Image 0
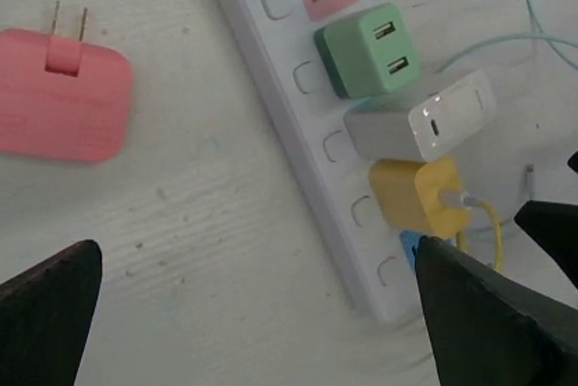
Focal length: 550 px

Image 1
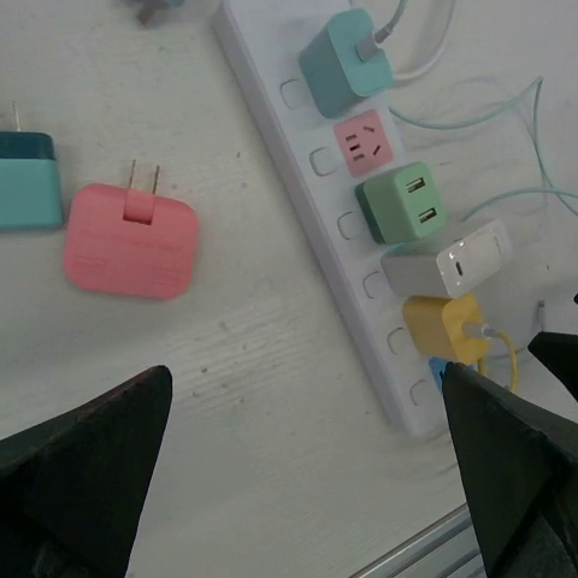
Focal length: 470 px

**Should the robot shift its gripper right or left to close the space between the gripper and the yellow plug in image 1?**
right

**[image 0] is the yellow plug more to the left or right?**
right

